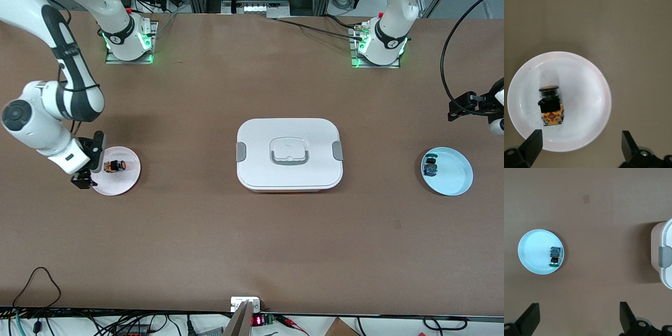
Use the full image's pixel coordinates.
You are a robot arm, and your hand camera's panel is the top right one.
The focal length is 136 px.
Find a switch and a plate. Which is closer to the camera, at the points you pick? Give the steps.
Switch: at (551, 104), depth ≈ 23.0 cm
Plate: at (584, 87), depth ≈ 25.5 cm
Comparison: 23.0 < 25.5
Closer: switch
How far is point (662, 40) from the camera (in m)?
0.260
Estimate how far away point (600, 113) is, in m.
0.259
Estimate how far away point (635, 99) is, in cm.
27.0
